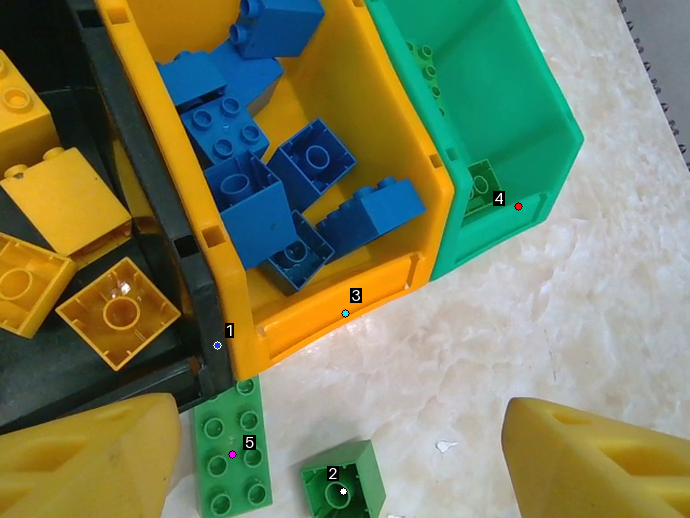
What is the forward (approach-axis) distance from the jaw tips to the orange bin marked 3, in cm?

approximately 11.2 cm

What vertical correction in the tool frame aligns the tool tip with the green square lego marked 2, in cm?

12.8 cm down

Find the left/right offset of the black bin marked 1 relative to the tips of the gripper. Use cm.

4.8 cm left

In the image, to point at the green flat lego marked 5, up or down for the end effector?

down

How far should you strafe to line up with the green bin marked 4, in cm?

11.5 cm right

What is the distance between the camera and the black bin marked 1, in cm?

approximately 16.4 cm

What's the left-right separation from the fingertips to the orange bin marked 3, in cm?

0.2 cm right

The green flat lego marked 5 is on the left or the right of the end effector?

left

